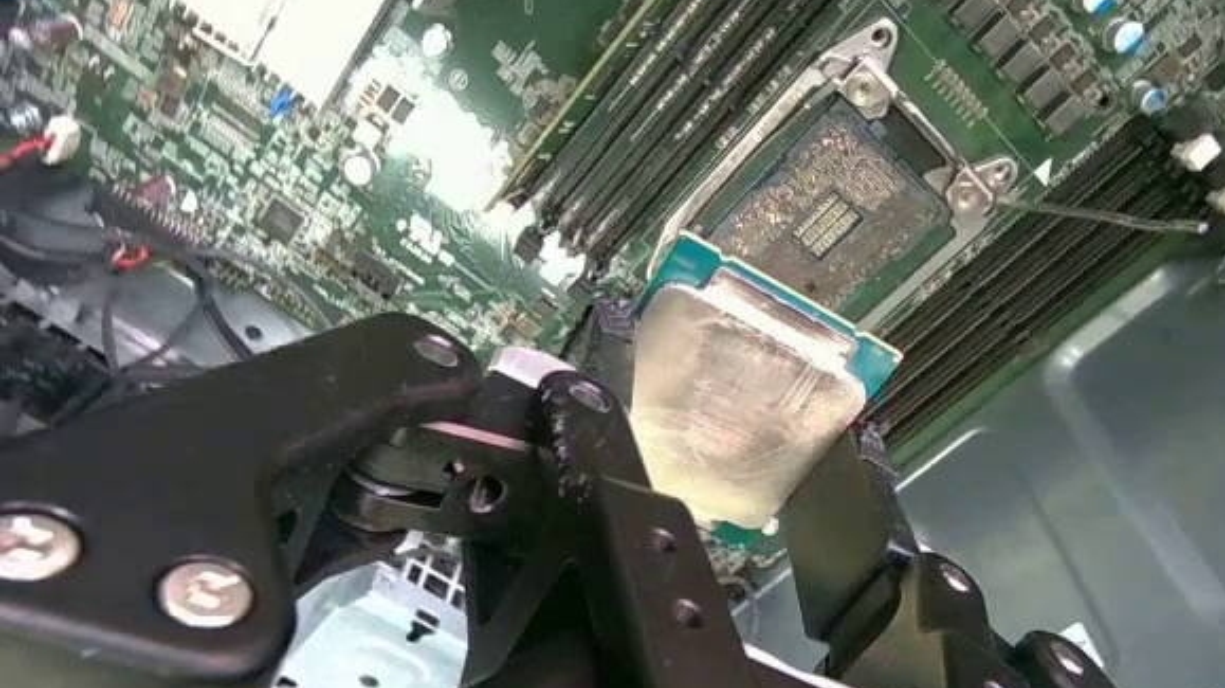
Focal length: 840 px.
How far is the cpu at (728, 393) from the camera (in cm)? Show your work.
True size: about 4.0 cm
Opposite edges: (635, 338), (824, 450)
Apparent size = sqrt((824 - 635)^2 + (450 - 338)^2) = 220 px
Distance = focal length * true size / apparent size = 840 * 4.0 / 220 = 15.3 cm
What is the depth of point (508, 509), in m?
0.108
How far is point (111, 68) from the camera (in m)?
0.240
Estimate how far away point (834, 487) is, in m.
0.147
